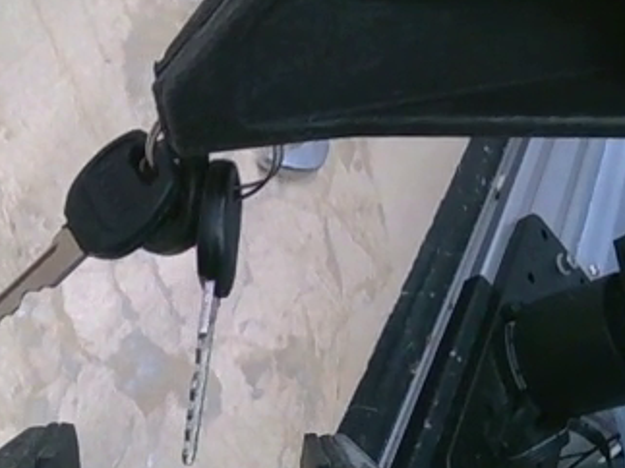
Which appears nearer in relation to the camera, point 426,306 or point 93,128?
point 93,128

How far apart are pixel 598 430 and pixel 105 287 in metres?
0.282

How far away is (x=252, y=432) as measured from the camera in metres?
0.313

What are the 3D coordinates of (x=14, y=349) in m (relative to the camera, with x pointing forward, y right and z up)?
(0.258, -0.096, -0.037)

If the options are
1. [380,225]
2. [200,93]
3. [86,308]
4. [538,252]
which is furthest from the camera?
[538,252]

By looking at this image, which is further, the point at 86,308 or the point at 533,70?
the point at 86,308

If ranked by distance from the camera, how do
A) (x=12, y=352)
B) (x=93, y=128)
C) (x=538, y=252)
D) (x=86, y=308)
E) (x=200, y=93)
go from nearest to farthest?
(x=200, y=93) < (x=12, y=352) < (x=86, y=308) < (x=93, y=128) < (x=538, y=252)

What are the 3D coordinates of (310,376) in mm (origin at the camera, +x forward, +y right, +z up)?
(347, -1, -60)

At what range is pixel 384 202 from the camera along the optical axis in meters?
0.429

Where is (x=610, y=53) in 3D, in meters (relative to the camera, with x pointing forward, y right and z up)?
(0.130, 0.043, 0.026)

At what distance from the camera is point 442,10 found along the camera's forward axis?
127mm

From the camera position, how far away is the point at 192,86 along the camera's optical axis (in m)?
0.130

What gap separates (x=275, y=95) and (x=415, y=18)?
0.023 meters

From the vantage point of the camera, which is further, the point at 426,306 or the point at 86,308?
the point at 426,306

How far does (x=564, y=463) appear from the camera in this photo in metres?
0.429

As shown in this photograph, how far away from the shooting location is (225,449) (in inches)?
11.84

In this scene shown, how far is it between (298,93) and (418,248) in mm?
311

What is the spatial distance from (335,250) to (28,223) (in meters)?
0.154

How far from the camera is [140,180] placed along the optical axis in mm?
146

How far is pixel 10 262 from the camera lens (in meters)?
0.267

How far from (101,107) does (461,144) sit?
0.811 ft

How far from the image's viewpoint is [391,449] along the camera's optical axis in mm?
364
